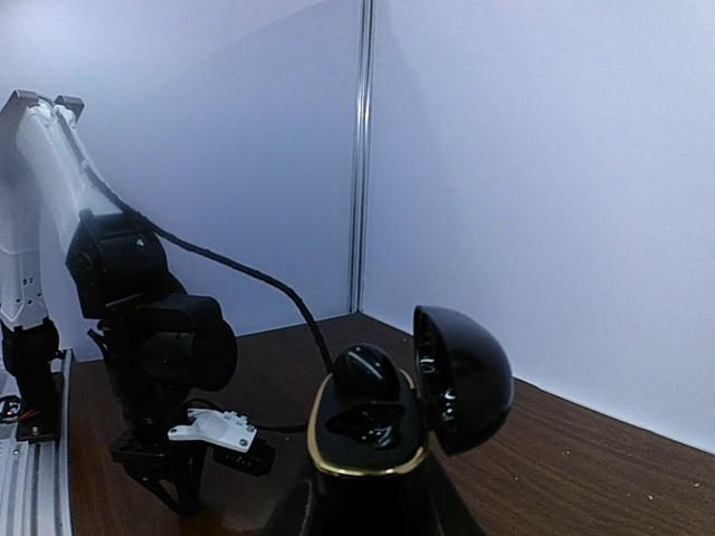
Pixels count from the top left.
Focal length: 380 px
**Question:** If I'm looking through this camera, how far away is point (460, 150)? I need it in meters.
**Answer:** 0.739 m.

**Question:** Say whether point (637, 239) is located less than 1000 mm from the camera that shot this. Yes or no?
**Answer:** Yes.

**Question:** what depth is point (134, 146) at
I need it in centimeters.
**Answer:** 62.2 cm.

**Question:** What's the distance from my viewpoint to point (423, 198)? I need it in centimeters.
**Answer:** 83.3 cm.

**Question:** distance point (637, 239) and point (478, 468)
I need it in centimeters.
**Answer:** 41.5 cm.

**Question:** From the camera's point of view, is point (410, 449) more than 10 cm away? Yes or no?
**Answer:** No.

